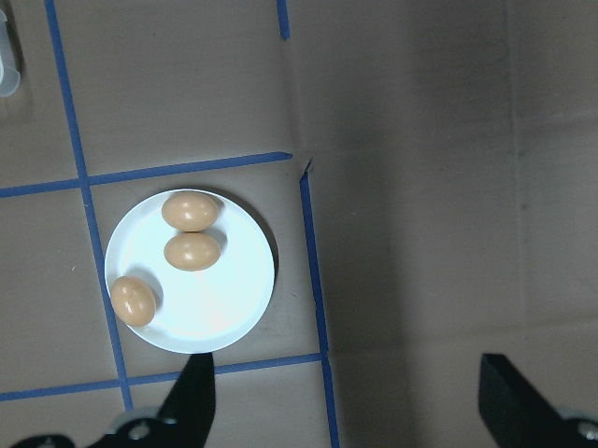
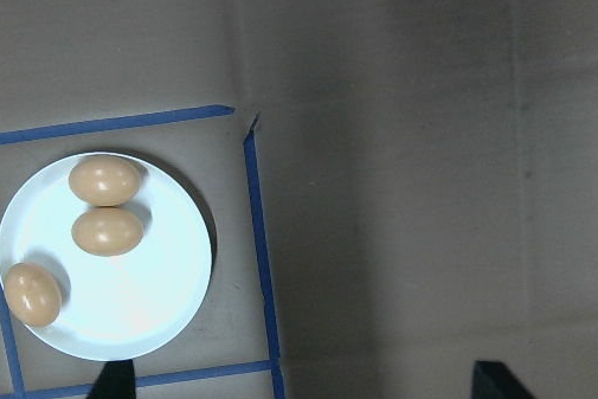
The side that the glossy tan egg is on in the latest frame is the left.
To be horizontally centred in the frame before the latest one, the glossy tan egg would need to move right.
